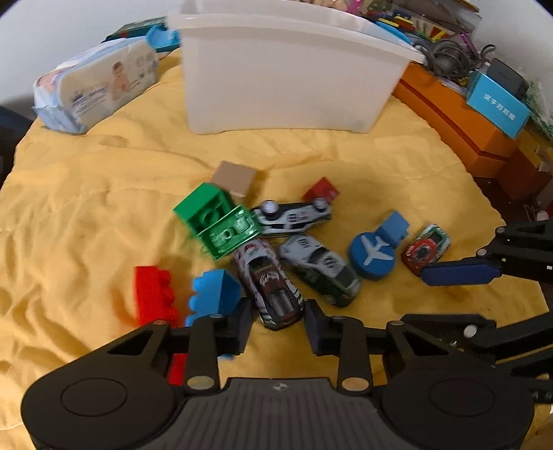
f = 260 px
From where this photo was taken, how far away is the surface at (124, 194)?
Approximately 0.195 m
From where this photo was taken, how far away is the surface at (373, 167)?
Approximately 0.269 m
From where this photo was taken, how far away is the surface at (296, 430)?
Approximately 0.040 m
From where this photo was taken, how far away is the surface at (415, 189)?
Approximately 0.261 m
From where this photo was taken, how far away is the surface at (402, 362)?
Approximately 0.064 m
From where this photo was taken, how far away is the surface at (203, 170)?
Approximately 0.220 m
